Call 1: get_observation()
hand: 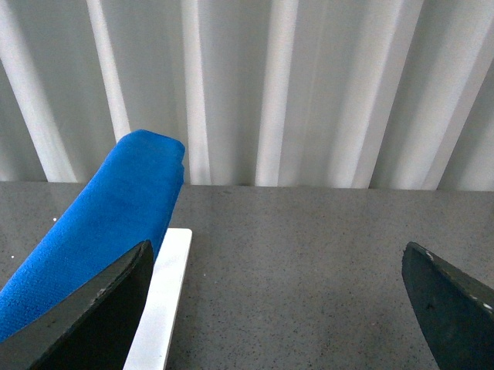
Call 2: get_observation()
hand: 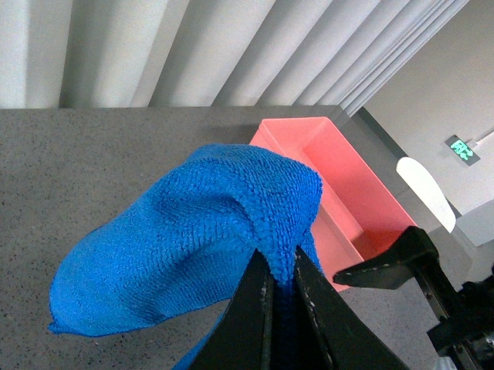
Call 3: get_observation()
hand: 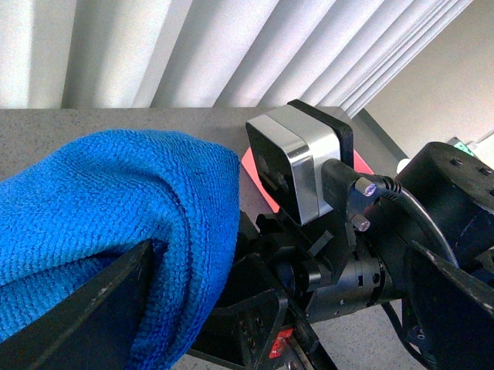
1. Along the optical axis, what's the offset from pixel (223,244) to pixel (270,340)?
0.03 m
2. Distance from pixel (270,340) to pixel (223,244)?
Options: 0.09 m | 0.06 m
0.06 m
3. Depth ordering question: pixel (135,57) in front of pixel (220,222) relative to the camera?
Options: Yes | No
No
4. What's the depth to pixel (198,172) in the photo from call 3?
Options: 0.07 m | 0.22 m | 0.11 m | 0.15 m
0.11 m
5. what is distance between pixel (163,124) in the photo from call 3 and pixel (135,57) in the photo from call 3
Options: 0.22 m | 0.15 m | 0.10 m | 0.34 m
0.15 m
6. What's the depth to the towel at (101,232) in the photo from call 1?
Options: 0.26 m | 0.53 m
0.26 m
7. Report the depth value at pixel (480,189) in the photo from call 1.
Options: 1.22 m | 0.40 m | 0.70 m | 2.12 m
0.70 m
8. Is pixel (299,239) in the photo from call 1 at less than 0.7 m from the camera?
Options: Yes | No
Yes
